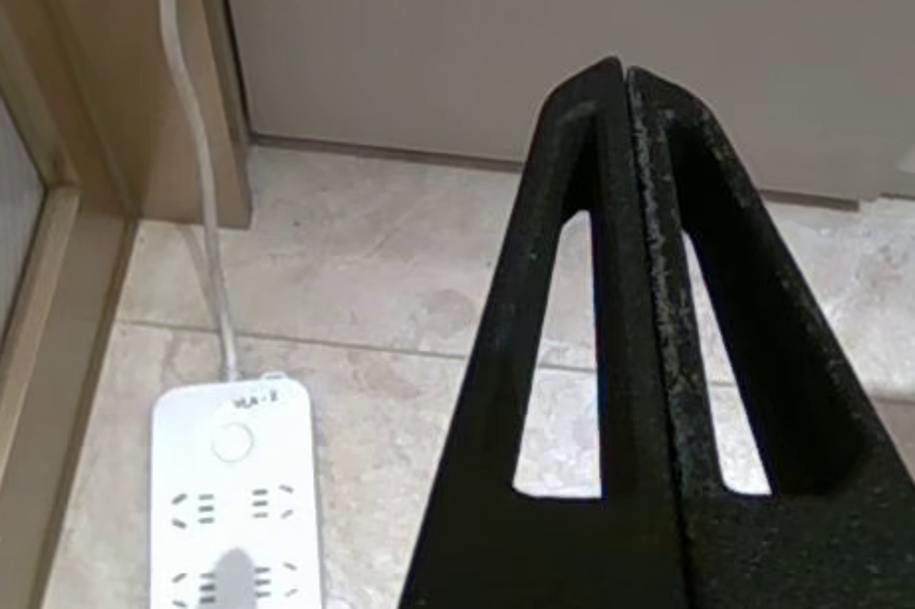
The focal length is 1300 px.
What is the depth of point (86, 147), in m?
0.696
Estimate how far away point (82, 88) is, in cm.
67.5
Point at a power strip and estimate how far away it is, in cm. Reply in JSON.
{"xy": [235, 445], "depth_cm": 72.5}
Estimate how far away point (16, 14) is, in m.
0.571
